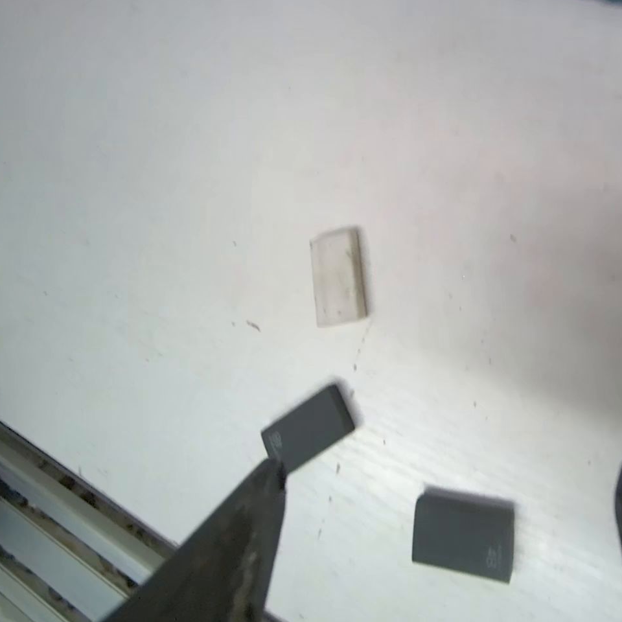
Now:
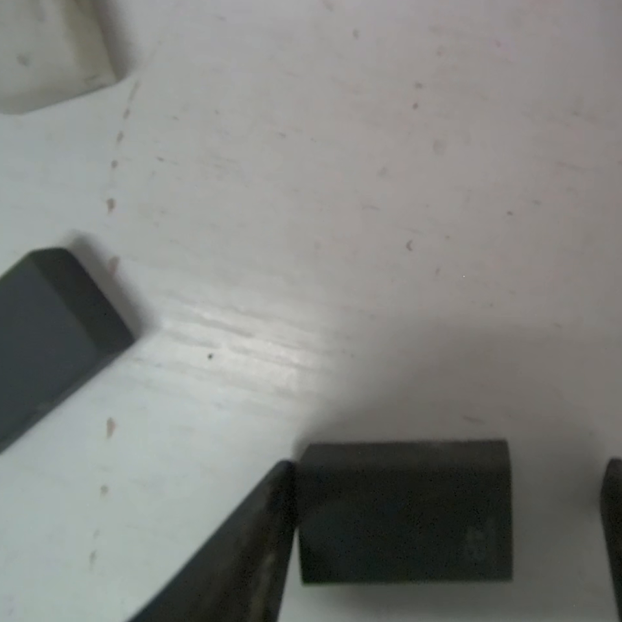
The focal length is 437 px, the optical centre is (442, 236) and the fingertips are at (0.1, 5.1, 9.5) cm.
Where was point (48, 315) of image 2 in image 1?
[328, 412]
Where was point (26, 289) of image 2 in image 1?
[323, 401]
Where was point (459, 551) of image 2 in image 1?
[483, 559]
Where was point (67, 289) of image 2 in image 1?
[336, 403]
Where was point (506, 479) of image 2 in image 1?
[511, 522]
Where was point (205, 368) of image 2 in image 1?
[381, 447]
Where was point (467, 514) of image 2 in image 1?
[489, 539]
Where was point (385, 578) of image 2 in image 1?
[449, 567]
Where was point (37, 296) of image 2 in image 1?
[326, 404]
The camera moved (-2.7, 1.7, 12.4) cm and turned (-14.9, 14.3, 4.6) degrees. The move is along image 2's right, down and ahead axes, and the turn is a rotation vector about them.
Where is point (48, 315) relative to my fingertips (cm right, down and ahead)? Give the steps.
Match in image 1: (328, 412)
Lens distortion: small
With the camera's turn undone = (328, 412) rotated by (14.9, -14.3, -4.6) degrees = (225, 313)
Parallax in x = 225 − 48 = 177 px
Pixels from centre = 225 − 442 = -217 px
Depth = (focal length × move right − pixels from centre × move ahead) ÷ parallax = (437 × (-2.7) − (-217) × 12.4) ÷ 177 = (-1179.9 − (-2690.8)) ÷ 177 = 1510.9 ÷ 177 = 8.5 cm
Right of the camera = (x − centre x) × depth ÷ focal length = (48 − 442) × 8.5 ÷ 437 = -7.7 cm
Down from the camera = (y − centre y) × depth ÷ focal length = (315 − 236) × 8.5 ÷ 437 = 1.5 cm
From the fingertips = (right, down, depth) − fingertips = (-7.7, 1.5, 8.5) − (0.1, 5.1, 9.5) = (-7.8, -3.6, -1.0) cm
Between the fingers? no
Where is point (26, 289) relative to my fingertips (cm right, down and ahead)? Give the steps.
Match in image 1: (323, 401)
Lens distortion: small
With the camera's turn undone = (323, 401) rotated by (14.9, -14.3, -4.6) degrees = (217, 303)
Parallax in x = 217 − 26 = 191 px
Pixels from centre = 217 − 442 = -225 px
Depth = (focal length × move right − pixels from centre × move ahead) ÷ parallax = (437 × (-2.7) − (-225) × 12.4) ÷ 191 = (-1179.9 − (-2790)) ÷ 191 = 1610.1 ÷ 191 = 8.4 cm
Right of the camera = (x − centre x) × depth ÷ focal length = (26 − 442) × 8.4 ÷ 437 = -8.0 cm
Down from the camera = (y − centre y) × depth ÷ focal length = (289 − 236) × 8.4 ÷ 437 = 1.0 cm
From the fingertips = (right, down, depth) − fingertips = (-8.0, 1.0, 8.4) − (0.1, 5.1, 9.5) = (-8.1, -4.1, -1.1) cm
Between the fingers? no
